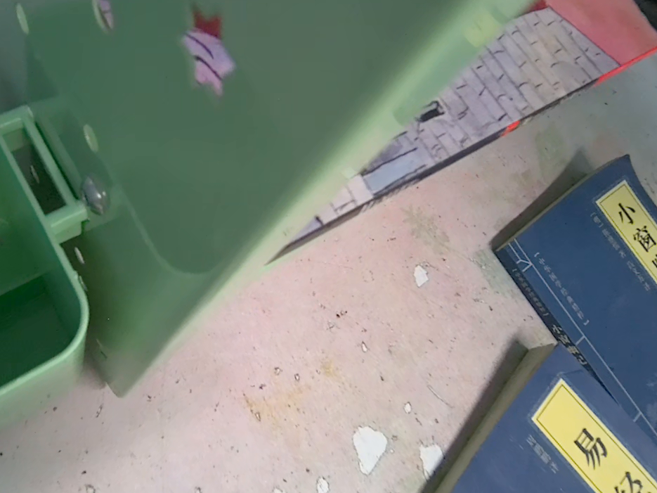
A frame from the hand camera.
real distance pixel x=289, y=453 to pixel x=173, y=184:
18.3 cm
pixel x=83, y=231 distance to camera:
11.9 cm
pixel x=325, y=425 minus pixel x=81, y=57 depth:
16.1 cm
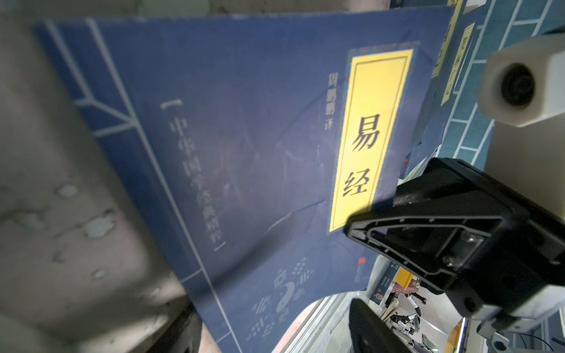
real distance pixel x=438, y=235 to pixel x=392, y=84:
8.9 cm
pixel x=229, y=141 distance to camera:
6.5 cm
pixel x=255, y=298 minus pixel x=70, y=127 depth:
6.3 cm
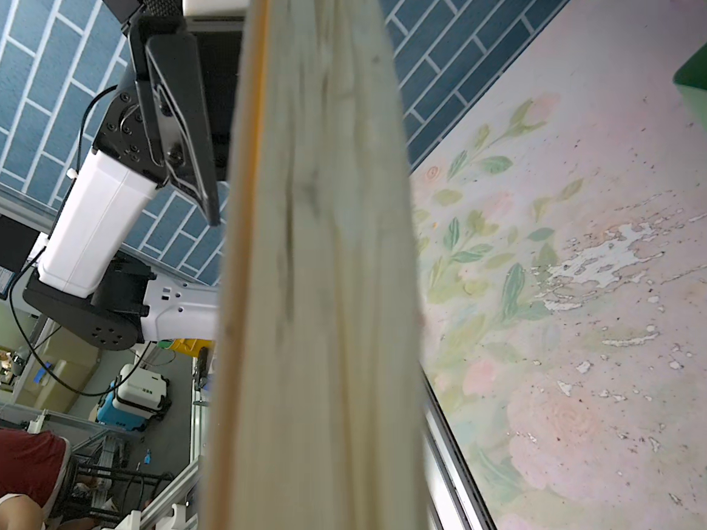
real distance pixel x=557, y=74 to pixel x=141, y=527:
108.3 cm
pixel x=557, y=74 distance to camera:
60.0 cm
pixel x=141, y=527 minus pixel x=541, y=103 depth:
21.7 cm
